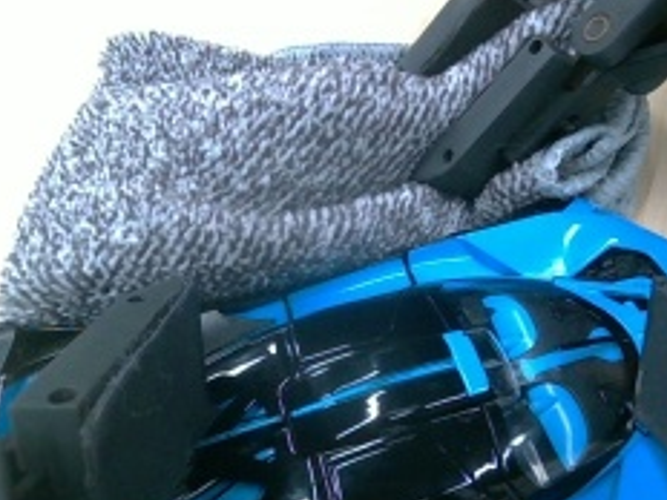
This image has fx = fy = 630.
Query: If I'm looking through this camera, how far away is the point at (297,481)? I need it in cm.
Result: Around 9.1 cm
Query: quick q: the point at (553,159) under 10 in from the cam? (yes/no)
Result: Yes
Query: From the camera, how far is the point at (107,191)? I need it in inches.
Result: Around 4.4 in
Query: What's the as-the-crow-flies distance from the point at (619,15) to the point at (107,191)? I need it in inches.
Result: Around 3.7 in
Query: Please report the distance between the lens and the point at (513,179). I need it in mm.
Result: Around 129 mm
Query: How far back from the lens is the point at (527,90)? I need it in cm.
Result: Around 12.1 cm
